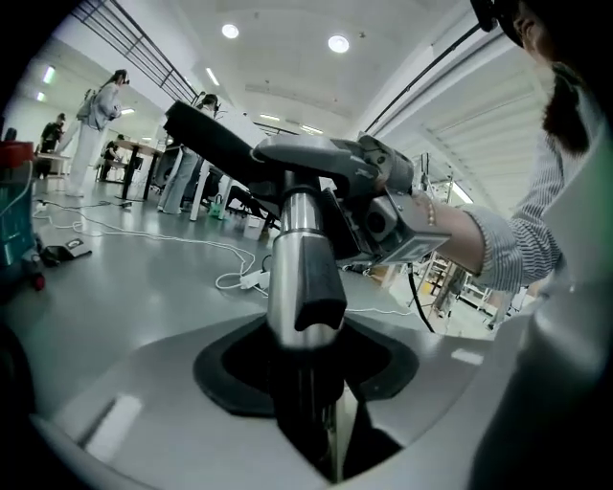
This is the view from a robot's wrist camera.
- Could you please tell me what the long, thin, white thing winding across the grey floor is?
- A cable
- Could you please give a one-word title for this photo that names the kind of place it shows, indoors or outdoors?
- Indoors
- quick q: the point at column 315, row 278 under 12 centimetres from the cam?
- Yes.
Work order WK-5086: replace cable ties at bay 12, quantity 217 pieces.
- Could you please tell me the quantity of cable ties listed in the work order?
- The work order lists 217 pieces.
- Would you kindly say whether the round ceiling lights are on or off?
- Switched on
